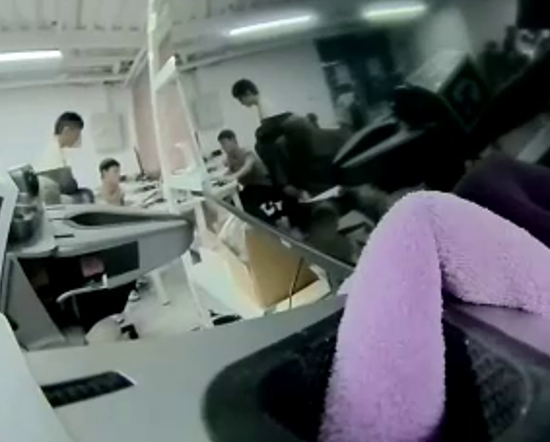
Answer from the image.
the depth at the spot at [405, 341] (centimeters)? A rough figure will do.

7 centimeters

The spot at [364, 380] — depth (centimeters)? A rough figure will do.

7 centimeters

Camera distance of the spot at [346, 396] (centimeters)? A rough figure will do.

8 centimeters

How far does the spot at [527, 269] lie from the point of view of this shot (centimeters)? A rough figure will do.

7 centimeters

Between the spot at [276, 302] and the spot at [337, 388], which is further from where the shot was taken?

the spot at [276, 302]

